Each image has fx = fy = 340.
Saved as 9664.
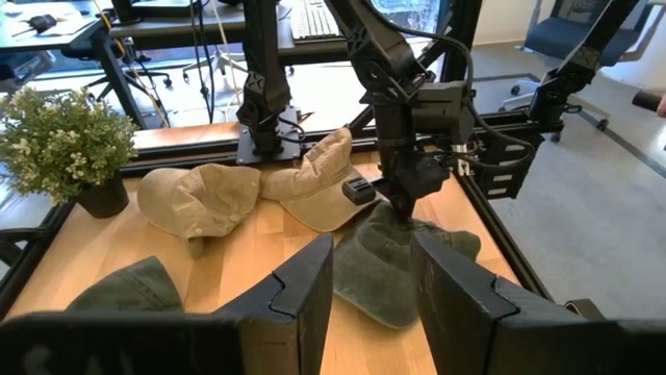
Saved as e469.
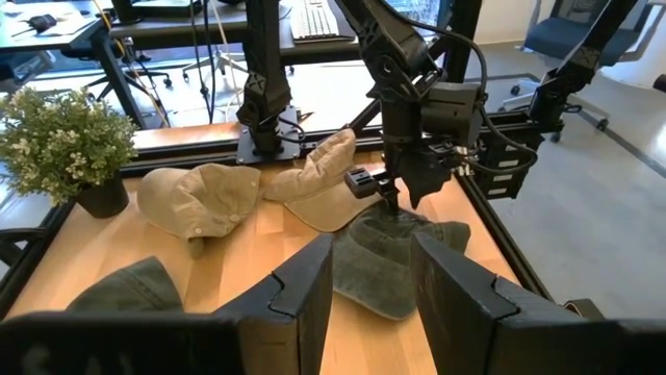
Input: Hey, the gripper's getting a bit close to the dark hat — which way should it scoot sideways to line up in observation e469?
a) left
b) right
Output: a
